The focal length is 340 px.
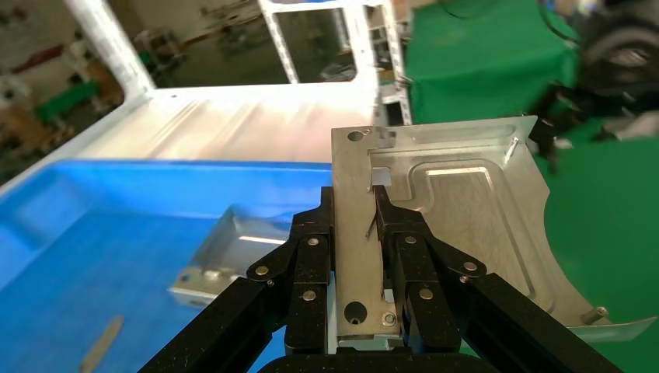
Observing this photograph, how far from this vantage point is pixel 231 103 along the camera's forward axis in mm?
696

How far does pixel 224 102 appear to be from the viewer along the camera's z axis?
0.71m

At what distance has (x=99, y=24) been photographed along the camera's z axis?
68.8 centimetres
